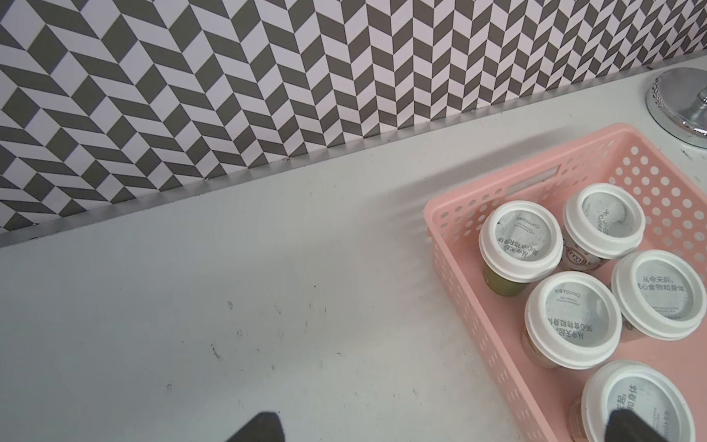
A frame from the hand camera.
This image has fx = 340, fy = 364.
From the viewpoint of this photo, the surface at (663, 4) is 41 centimeters away.
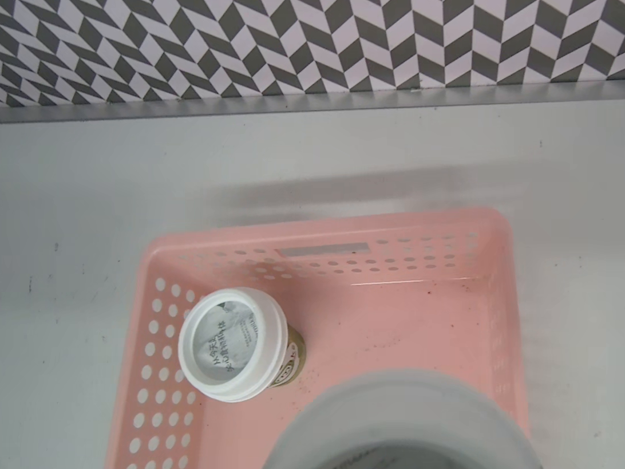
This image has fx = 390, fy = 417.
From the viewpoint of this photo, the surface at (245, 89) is 44 centimeters away.
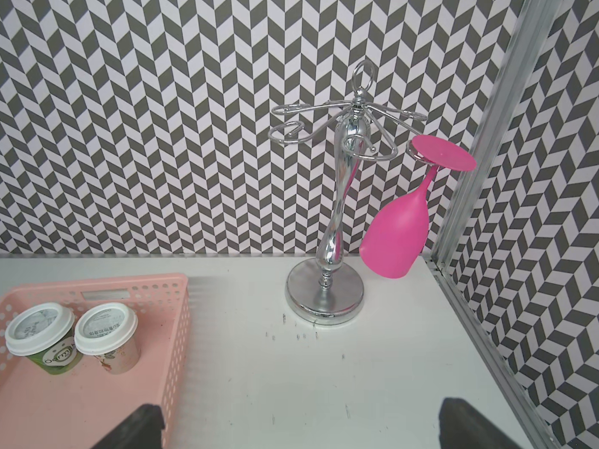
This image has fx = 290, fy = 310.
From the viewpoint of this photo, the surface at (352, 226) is 61 centimeters away.
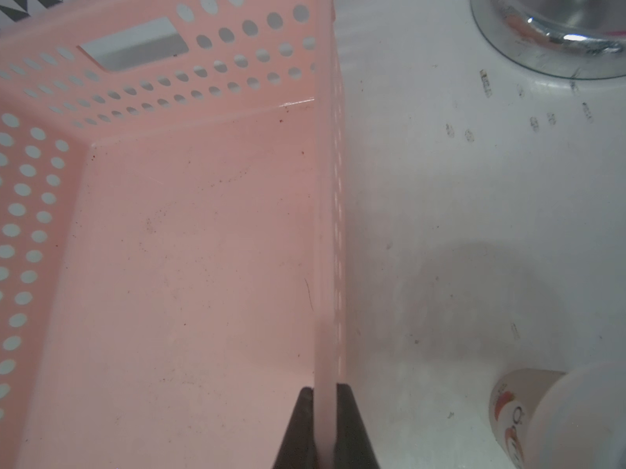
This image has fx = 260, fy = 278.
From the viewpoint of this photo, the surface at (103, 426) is 16 centimeters away.
